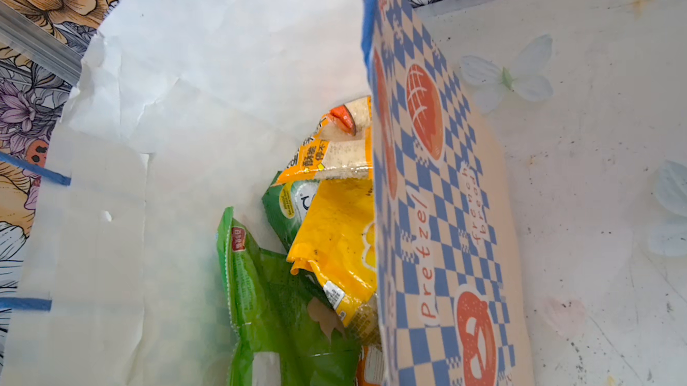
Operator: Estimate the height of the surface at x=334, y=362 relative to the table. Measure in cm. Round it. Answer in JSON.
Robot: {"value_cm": 7}
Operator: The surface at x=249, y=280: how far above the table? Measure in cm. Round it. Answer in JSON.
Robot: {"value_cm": 17}
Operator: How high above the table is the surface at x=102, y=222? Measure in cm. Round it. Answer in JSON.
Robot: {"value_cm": 23}
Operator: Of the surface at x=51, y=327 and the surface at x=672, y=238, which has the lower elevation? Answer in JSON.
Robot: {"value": "surface at x=672, y=238"}
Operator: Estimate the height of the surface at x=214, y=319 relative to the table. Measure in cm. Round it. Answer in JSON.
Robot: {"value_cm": 17}
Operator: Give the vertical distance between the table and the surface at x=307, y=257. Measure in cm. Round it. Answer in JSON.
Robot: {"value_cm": 18}
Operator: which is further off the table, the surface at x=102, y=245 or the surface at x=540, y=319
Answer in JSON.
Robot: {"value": "surface at x=102, y=245"}
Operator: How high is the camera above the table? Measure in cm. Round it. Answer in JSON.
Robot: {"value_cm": 35}
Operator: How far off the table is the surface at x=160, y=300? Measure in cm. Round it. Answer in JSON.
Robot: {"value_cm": 20}
